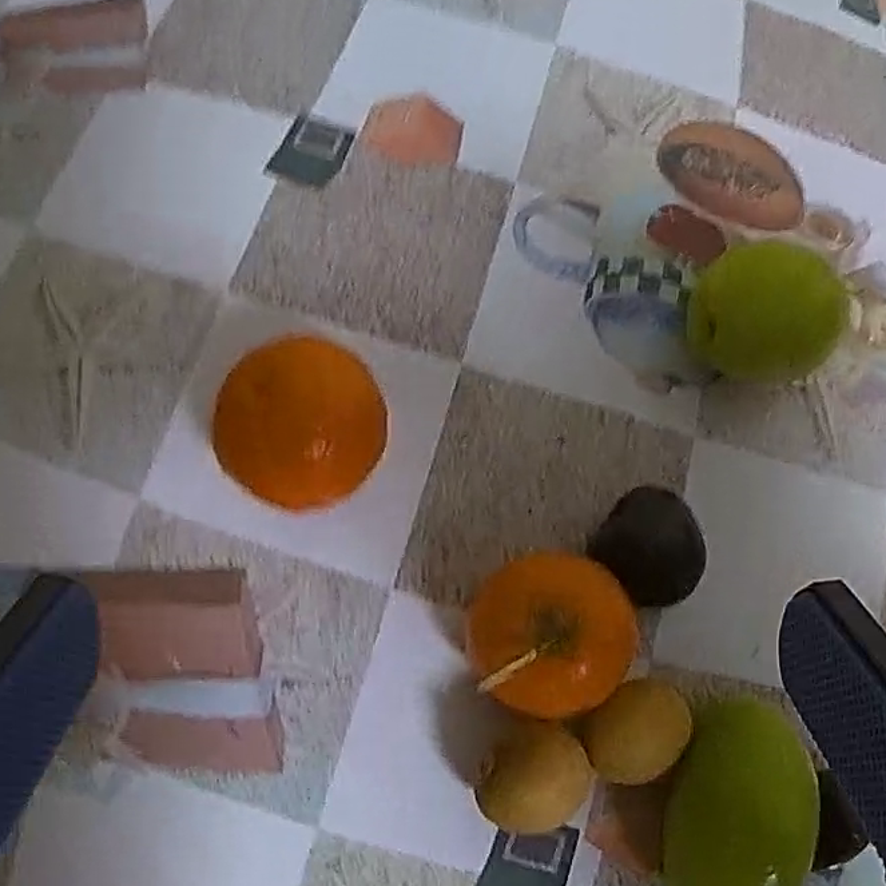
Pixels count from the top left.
Considering true physical size, which is larger: the small yellow fruit at 636,735 or the small orange at 302,416?
The small orange
When the small yellow fruit at 636,735 is moved to the small orange at 302,416, does it go right or left in the photo?
Left
in this photo, which way does the green mango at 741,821 have to slide to end up at the small orange at 302,416: right or left?
Left
